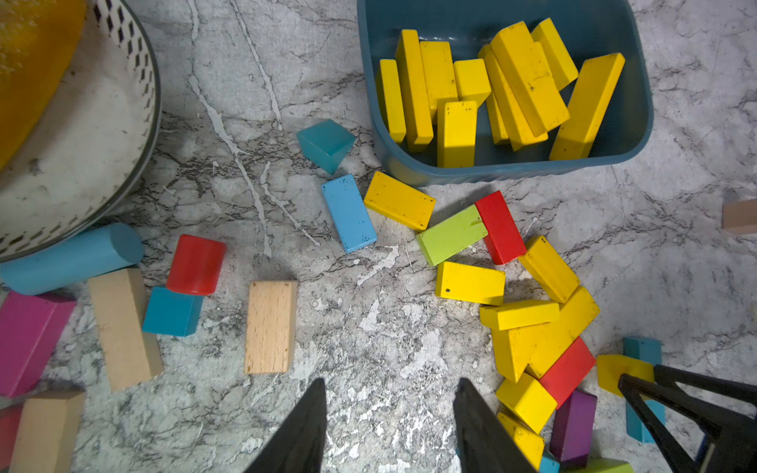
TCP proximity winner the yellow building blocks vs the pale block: the pale block
